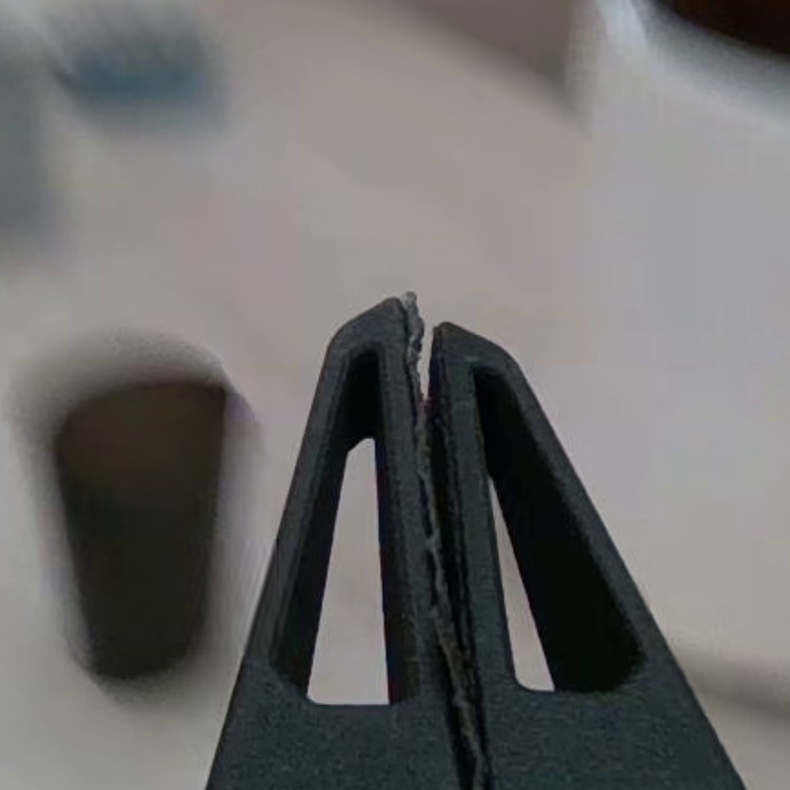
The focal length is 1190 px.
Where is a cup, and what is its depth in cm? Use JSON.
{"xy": [137, 523], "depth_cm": 40.9}
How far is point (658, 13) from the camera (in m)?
0.384
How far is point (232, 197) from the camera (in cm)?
80.1
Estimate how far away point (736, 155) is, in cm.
36.2
